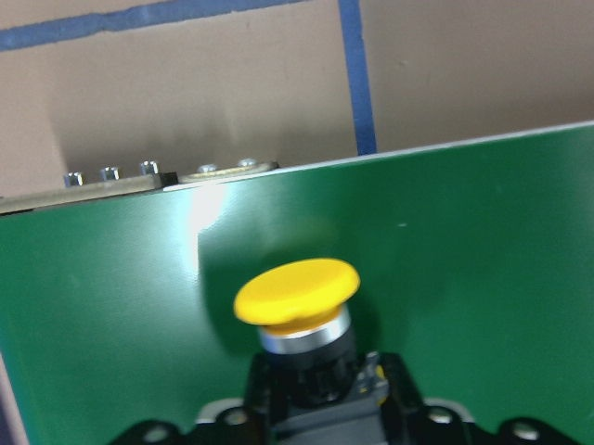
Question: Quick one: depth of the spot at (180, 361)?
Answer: 16.8 centimetres

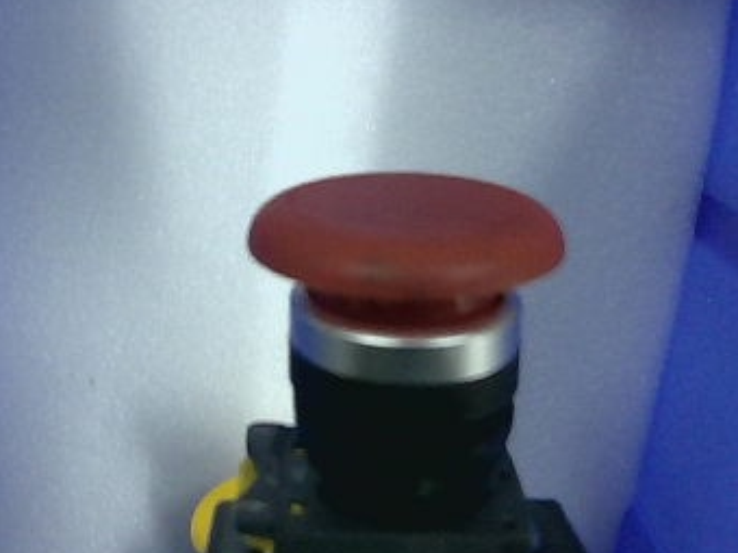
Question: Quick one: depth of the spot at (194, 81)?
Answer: 24.1 centimetres

